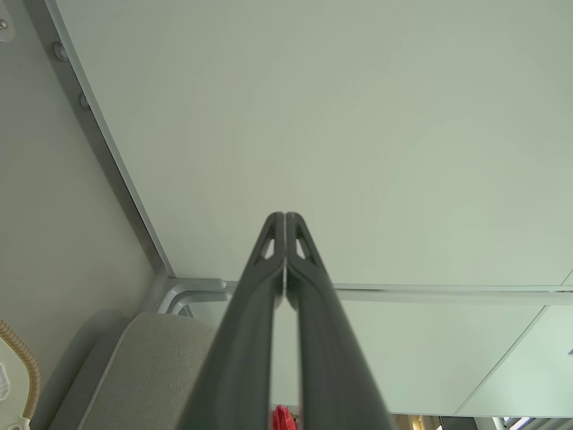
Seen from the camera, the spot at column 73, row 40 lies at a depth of 49.0 centimetres.
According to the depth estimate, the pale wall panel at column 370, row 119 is 55.2 centimetres from the camera.
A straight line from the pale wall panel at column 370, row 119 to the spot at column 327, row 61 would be 13.6 centimetres long.
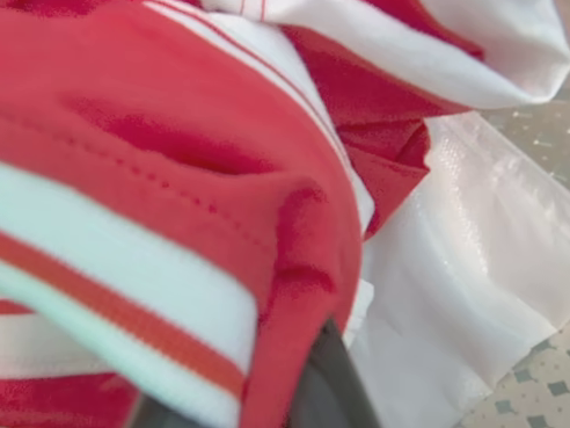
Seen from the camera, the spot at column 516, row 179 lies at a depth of 20.8 centimetres.
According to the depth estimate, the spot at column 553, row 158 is 20.1 centimetres from the camera.
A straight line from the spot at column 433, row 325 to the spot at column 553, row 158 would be 7.1 centimetres long.
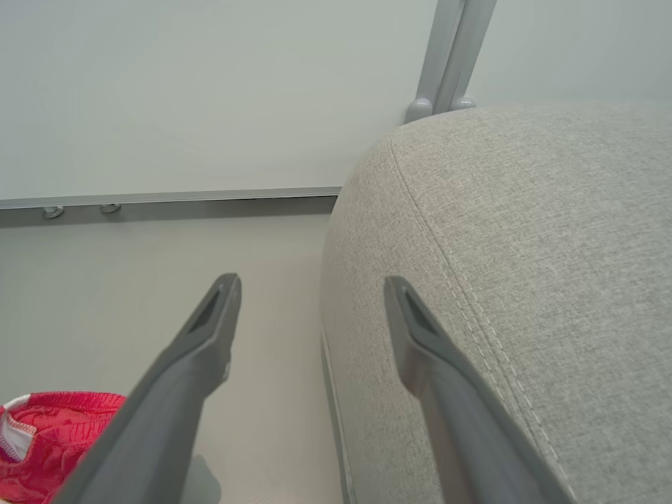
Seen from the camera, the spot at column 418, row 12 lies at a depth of 48.5 centimetres.
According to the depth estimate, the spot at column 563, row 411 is 14.5 centimetres from the camera.
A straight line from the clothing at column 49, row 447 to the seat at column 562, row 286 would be 37.4 centimetres long.
